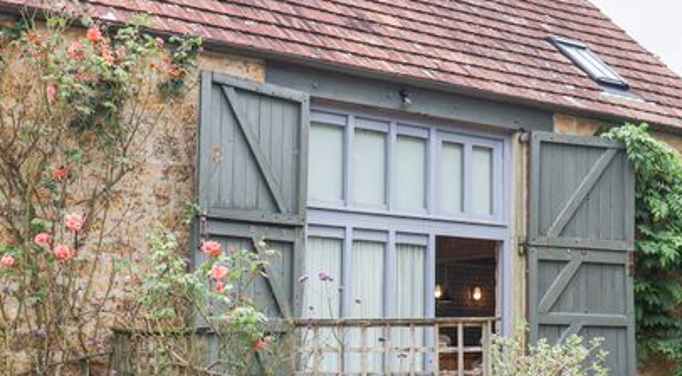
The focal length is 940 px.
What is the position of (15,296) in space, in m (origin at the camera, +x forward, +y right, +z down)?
(6.25, -2.18, 0.73)

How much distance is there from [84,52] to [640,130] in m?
5.52

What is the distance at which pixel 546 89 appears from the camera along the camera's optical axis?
9352 millimetres

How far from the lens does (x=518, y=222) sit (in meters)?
8.96

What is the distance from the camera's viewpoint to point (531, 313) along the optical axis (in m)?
8.64

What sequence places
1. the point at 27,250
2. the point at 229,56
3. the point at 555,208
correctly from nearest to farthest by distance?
the point at 27,250 < the point at 229,56 < the point at 555,208

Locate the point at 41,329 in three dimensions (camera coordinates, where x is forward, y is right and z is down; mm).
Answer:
(6276, -2026, 958)

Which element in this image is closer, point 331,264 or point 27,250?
point 27,250

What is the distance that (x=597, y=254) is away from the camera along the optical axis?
908cm

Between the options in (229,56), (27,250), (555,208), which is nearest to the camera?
(27,250)

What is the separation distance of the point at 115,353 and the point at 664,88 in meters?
7.27

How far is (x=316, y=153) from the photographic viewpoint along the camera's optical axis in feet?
26.2

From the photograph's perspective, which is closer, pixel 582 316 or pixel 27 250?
pixel 27 250

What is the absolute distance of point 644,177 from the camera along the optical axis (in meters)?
9.53

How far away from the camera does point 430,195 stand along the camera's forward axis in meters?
8.53

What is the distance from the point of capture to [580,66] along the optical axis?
34.2ft

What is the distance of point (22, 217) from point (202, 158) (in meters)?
1.35

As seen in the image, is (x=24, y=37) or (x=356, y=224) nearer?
(x=24, y=37)

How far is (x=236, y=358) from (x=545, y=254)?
4.07m

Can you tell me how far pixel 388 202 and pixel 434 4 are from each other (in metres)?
2.93

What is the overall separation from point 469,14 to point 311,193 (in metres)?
3.61

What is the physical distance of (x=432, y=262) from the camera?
8592 millimetres

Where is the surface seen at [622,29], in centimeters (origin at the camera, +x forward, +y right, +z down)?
(1252, 366, -206)
